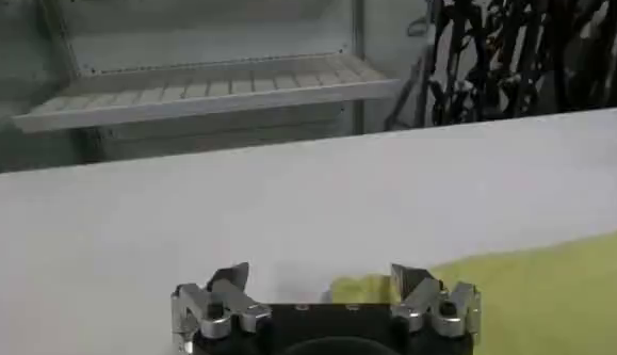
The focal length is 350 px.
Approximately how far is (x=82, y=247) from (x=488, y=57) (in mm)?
1001

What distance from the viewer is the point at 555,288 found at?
8.85 inches

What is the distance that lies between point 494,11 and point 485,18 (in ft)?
0.097

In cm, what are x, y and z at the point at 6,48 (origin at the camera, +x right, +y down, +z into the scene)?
(-69.9, -29.9, 79.9)

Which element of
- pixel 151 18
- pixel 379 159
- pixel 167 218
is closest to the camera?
pixel 167 218

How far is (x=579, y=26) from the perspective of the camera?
3.938 ft

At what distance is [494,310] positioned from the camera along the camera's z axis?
0.210 metres

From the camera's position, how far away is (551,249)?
25.7cm

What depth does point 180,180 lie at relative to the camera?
365mm

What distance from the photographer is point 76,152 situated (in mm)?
1109

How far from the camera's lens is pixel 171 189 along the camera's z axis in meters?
0.350

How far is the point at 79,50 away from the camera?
104.1cm

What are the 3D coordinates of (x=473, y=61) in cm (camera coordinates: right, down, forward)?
(45.4, -31.9, 98.1)

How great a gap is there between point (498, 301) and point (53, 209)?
37.6cm

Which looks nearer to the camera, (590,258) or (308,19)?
(590,258)

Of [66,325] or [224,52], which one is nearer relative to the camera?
[66,325]

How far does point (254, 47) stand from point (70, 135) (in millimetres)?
646

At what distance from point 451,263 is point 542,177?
17.6 centimetres

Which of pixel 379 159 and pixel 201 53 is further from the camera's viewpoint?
pixel 201 53

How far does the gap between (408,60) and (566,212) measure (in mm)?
1061

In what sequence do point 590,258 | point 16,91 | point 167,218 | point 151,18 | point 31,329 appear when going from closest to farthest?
point 31,329
point 590,258
point 167,218
point 16,91
point 151,18

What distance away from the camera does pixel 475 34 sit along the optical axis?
3.065 ft

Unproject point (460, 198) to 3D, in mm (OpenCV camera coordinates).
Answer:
(138, 19, 320)
